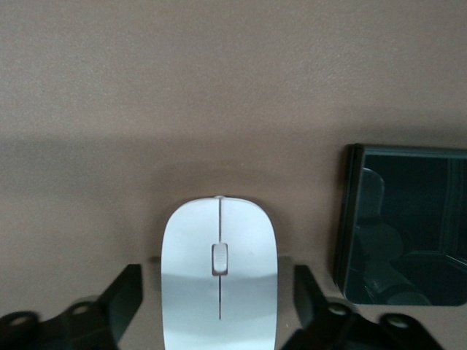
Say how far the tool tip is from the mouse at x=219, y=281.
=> Looks like 0.033 m.
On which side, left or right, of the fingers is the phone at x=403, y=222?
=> I'd say right.
